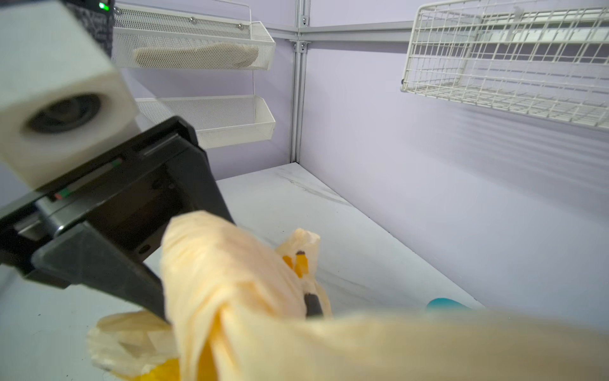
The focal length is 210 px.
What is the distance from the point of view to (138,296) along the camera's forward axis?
0.320ft

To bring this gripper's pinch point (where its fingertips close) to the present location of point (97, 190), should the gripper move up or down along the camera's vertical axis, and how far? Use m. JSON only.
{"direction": "up", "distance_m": 0.047}

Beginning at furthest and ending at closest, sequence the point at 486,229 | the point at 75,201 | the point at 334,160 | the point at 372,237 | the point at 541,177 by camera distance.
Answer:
1. the point at 334,160
2. the point at 372,237
3. the point at 486,229
4. the point at 541,177
5. the point at 75,201

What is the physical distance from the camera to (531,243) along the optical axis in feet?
1.058

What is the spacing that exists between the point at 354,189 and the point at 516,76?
0.386m

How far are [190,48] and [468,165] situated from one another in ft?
1.824

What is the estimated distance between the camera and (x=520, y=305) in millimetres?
348

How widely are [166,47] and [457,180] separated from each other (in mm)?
590

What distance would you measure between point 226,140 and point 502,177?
1.818 ft

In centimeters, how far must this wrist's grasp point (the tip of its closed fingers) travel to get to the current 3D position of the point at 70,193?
11.7

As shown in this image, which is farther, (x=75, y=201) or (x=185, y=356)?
(x=75, y=201)

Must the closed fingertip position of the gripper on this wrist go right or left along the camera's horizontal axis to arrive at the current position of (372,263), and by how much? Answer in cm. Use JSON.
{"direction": "right", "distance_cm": 14.8}

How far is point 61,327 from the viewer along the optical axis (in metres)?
0.305

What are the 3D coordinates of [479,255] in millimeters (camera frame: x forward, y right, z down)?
(384, 322, 119)

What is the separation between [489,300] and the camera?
382mm

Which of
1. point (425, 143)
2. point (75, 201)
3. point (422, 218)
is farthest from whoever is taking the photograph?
point (422, 218)

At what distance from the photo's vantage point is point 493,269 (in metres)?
0.371

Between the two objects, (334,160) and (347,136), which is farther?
(334,160)

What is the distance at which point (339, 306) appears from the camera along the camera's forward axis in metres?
0.358

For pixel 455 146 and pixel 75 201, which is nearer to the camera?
pixel 75 201

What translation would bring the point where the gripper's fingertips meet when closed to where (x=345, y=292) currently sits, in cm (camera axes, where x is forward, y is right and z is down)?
(28.5, 8.0, 12.9)

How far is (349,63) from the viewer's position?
1.778 ft

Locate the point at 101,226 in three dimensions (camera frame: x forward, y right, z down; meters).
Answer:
(0.107, -0.100, 0.020)

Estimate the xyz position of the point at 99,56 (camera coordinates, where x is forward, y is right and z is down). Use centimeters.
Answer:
(6.2, -5.9, -3.5)

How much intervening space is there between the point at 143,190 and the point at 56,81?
2.76 inches

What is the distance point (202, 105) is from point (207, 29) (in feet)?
0.550

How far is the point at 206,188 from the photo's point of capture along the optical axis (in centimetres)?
12.3
